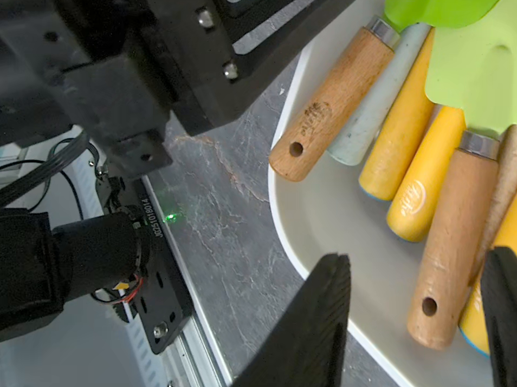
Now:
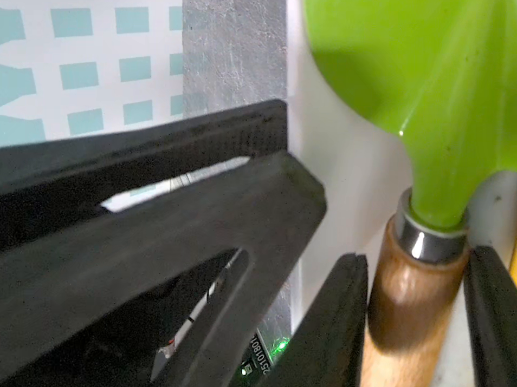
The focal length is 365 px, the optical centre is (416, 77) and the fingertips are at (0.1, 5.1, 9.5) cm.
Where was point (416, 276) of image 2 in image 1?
[374, 45]
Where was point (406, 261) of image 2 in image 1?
[371, 38]
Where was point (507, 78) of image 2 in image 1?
out of view
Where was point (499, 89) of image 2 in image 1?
out of view
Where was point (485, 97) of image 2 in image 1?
out of view
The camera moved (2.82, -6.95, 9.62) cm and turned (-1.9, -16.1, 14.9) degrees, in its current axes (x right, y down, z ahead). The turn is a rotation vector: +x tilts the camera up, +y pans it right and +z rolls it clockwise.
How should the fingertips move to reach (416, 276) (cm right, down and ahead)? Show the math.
In image 1: (374, 45)
Lens distortion: small
Corrected for the turn = (374, 45) rotated by (1.9, 16.1, -14.9) degrees = (468, 31)
Disparity in y = 31 - 276 = -245 px
Pixels from centre = 31 - 77 = -46 px
Depth = (focal length * move down - pixels from centre * move ahead) / disparity = (365 * (-6.95) - (-46) * 9.62) / (-245) = (-2536.75 - (-442.52)) / (-245) = -2094.23 / (-245) = 8.5 cm
Right of the camera: about 0.0 cm
Down from the camera: about 4.4 cm
Offset = (right, down, depth) - fingertips = (0.0, 4.4, 8.5) - (0.1, 5.1, 9.5) = (-0.1, -0.7, -1.0) cm
If I closed now, would that point be between the fingertips? maybe
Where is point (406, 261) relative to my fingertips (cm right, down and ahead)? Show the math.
In image 1: (371, 38)
Lens distortion: small, but non-square pixels can throw off triangulation
Depth by eye: about 7.7 cm
Right of the camera: about -0.2 cm
Down from the camera: about 3.7 cm
Offset = (right, down, depth) - fingertips = (-0.2, 3.7, 7.7) - (0.1, 5.1, 9.5) = (-0.3, -1.4, -1.8) cm
If I closed now, would that point be between the fingertips? no
